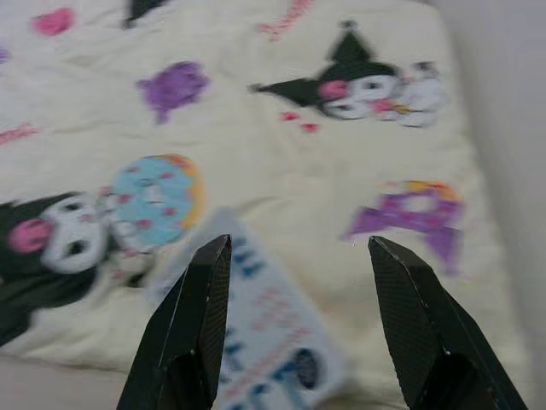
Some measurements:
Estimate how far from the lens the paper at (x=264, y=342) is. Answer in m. 0.329 m
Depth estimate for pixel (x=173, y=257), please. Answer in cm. 39.2 cm
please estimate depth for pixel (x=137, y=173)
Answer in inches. 17.9 in
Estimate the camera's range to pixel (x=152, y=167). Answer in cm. 46.0 cm
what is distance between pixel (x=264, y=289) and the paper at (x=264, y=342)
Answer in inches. 1.9 in
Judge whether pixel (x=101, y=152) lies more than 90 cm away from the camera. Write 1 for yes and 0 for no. 0
